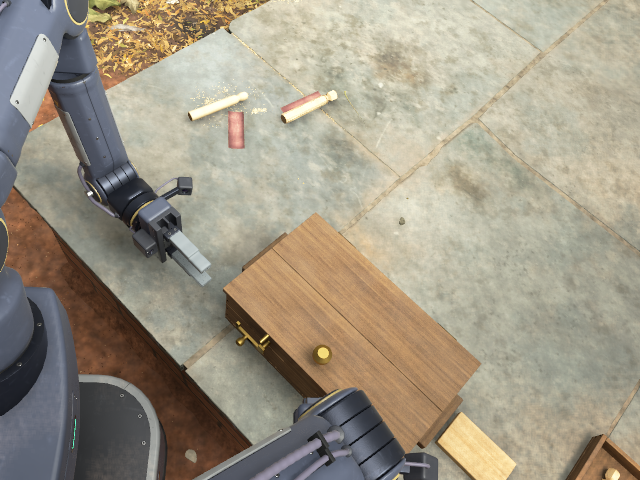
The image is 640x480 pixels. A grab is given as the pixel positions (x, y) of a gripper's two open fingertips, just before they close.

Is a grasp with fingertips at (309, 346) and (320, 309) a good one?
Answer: No

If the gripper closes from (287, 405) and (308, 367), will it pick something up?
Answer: No

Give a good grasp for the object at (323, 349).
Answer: [[305, 350], [334, 367]]

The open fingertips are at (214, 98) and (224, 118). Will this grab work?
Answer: Yes

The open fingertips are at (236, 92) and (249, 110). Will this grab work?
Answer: No

